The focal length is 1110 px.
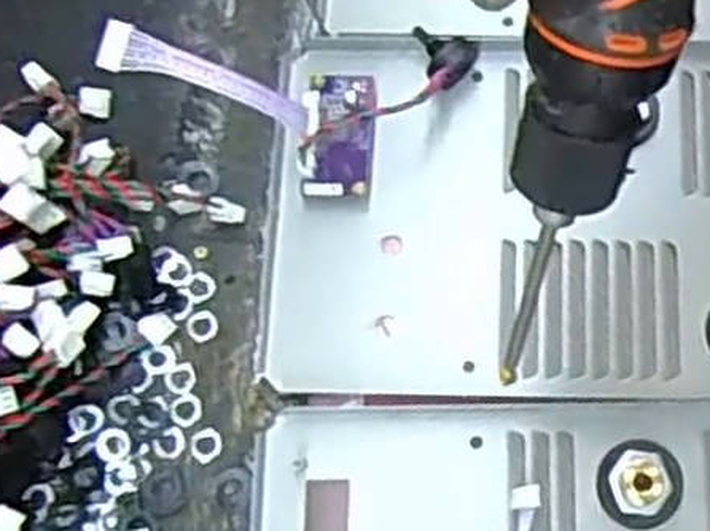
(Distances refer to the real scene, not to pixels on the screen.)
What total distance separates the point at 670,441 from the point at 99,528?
0.850 feet

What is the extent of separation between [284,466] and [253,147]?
0.522 feet

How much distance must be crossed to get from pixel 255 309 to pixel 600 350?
0.168m

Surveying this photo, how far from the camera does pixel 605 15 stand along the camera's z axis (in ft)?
0.815

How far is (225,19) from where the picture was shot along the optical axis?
591mm

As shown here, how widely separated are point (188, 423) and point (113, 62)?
6.67 inches

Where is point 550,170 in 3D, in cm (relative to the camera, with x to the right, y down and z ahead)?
(5.1, -2.5, 28.6)

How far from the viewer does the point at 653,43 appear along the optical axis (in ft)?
0.826

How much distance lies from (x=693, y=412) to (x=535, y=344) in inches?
3.14

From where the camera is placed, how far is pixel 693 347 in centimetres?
51.2

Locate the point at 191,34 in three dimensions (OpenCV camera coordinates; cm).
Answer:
(-8.4, -12.1, 59.1)

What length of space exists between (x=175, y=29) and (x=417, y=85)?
0.435ft

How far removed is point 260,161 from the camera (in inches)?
22.36

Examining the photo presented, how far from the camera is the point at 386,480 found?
1.700ft

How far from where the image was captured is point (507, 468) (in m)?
0.508

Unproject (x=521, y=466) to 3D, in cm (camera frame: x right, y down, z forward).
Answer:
(7.5, 9.0, 50.1)

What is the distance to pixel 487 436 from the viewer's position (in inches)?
20.24

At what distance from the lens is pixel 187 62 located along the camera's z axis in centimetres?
50.0
